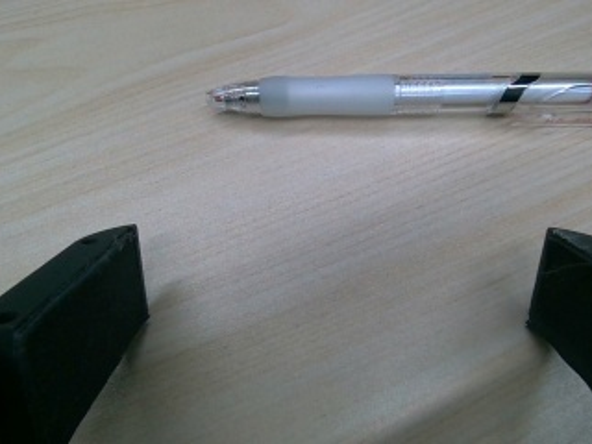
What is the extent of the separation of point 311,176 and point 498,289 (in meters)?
0.06

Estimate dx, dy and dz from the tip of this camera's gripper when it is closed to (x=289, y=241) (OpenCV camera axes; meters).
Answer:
(-0.013, -0.002, -0.006)

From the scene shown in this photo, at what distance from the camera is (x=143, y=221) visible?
0.11 m

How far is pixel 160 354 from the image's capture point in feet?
0.31

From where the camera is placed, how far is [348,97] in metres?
0.12

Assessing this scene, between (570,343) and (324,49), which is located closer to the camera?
(570,343)

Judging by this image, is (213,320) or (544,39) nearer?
(213,320)

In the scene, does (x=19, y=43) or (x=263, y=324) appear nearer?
(x=263, y=324)

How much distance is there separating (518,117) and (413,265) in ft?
0.20

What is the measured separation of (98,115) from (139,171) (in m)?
0.03

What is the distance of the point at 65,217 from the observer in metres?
0.11

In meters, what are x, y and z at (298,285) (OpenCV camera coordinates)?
(0.001, 0.016, 0.102)

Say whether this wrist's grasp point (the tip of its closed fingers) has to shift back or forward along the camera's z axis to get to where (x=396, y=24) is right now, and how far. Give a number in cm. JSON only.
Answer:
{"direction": "forward", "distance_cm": 3.1}

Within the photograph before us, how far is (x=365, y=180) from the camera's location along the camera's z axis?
4.53 inches

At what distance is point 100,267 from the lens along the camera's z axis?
72 mm

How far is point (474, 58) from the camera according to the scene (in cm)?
13.6

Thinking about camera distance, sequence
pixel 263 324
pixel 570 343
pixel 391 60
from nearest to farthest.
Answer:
pixel 570 343 < pixel 263 324 < pixel 391 60

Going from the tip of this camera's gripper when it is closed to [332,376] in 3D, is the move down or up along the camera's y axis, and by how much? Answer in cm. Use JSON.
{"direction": "down", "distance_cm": 2.8}

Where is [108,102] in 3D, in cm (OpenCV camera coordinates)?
(-6.1, -3.9, 13.2)

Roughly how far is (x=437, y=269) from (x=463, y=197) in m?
0.02

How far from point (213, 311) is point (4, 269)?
0.06 meters

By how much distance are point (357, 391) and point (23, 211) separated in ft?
0.34

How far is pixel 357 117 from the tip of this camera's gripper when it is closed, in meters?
0.04

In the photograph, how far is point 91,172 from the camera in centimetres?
11.9

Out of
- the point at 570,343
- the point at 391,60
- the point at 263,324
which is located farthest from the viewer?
the point at 391,60

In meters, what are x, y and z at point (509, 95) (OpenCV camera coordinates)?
(0.062, -0.037, 0.115)

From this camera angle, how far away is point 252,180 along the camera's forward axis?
0.12 m
